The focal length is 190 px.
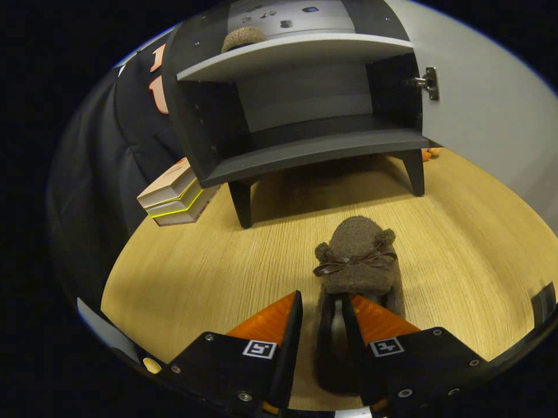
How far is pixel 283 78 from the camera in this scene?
35.6 cm

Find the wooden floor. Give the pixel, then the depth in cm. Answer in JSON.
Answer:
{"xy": [464, 244], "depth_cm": 16.0}

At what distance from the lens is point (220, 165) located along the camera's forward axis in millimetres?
272

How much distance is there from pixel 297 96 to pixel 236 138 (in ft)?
0.637

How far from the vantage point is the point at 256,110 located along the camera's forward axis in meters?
0.423

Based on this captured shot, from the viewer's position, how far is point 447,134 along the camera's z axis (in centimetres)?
13.9

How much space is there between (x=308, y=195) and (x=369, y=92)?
0.359 m

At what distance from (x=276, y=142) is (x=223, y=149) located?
0.300 feet

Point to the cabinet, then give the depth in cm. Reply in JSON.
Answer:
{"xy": [313, 145], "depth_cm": 23.5}

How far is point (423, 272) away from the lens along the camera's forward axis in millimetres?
162

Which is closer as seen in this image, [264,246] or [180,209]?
[264,246]

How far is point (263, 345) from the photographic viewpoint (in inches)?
2.59

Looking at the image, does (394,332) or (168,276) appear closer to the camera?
(394,332)

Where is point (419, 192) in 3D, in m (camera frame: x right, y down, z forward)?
(0.228, -0.035, 0.249)

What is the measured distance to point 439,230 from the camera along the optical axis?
19.4cm

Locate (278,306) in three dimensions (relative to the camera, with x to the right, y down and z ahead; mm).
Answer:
(-4, 80, 121)

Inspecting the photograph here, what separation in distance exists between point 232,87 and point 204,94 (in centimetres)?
15.7

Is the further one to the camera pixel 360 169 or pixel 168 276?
pixel 360 169

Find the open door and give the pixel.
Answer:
(493,116)

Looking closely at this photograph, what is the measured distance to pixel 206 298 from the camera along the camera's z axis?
225 millimetres
